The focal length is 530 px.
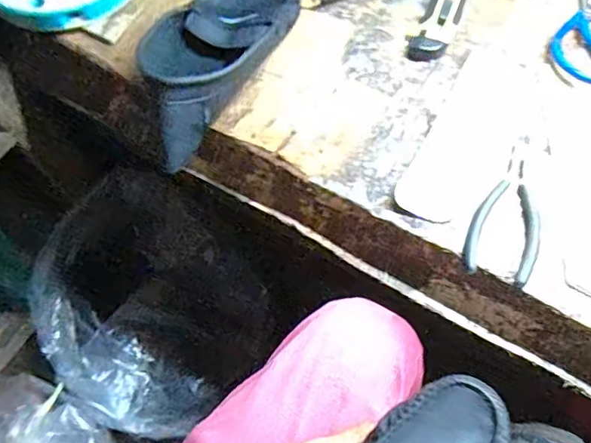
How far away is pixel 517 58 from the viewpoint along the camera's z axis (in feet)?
1.745

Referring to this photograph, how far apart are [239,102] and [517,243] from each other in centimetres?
29.6

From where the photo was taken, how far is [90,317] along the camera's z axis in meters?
0.883

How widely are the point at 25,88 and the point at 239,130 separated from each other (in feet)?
1.116

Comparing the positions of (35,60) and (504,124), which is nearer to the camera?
(504,124)

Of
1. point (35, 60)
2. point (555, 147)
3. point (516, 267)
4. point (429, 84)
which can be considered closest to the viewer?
point (516, 267)

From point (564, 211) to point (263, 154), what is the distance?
27.6 cm

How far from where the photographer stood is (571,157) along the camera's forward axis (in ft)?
1.544

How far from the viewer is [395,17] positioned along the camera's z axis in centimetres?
57.6

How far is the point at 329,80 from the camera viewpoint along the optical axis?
21.34 inches

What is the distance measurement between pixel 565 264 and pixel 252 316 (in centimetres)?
51.1

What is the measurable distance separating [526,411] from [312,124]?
0.386 meters

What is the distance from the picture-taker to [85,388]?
84.0 cm

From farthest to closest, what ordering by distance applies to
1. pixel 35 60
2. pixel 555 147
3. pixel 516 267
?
pixel 35 60 → pixel 555 147 → pixel 516 267

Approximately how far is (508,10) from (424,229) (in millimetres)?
280

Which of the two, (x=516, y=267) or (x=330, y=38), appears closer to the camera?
(x=516, y=267)

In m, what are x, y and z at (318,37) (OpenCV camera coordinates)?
(0.026, -0.189, 0.569)

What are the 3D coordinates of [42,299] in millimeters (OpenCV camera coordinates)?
(-397, 127, 863)

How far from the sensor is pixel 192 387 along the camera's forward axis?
2.627 feet

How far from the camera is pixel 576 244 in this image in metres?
0.430

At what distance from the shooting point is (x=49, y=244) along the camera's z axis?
83.5 cm

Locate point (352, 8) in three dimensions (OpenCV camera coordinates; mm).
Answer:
(63, -224, 583)

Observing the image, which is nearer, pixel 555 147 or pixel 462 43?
pixel 555 147
